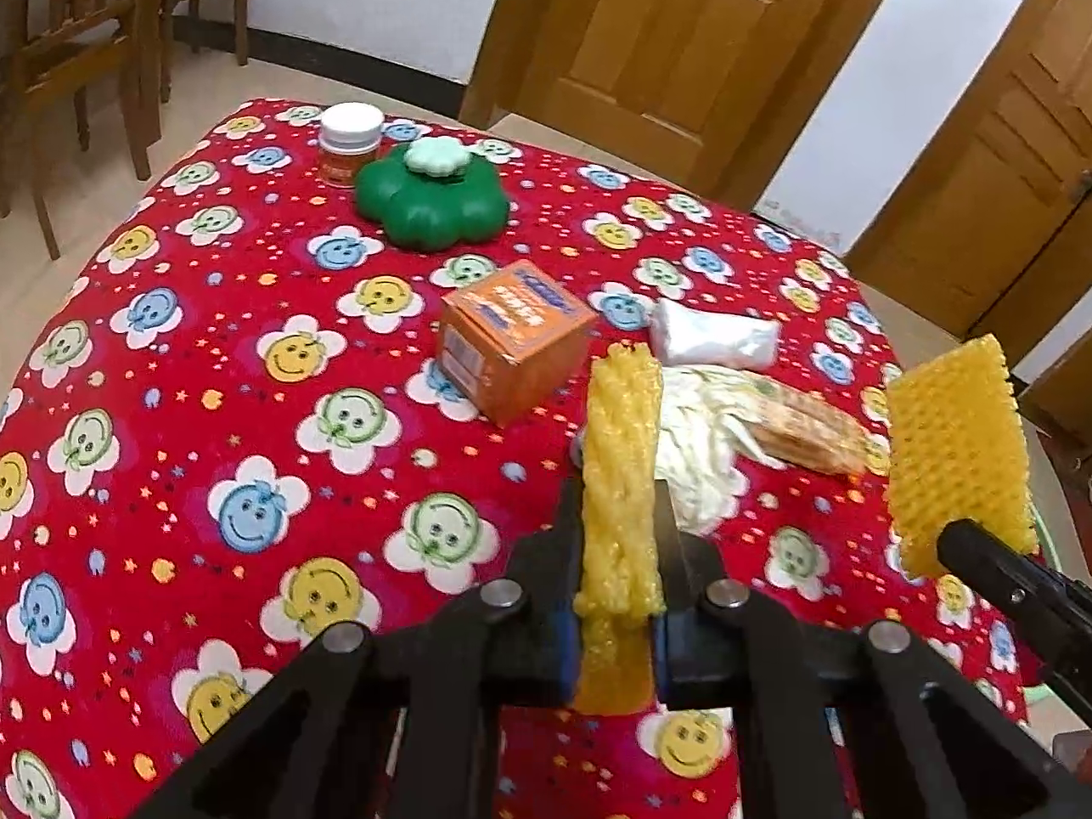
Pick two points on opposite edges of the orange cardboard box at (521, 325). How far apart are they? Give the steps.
True span ≈ 6.0 cm
Opposite edges: (456, 383), (565, 288)
Span in pixels = √((565 - 456)² + (383 - 288)²) = 145 px
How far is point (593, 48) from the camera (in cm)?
148.1
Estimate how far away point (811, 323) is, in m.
0.374
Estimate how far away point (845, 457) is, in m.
0.262
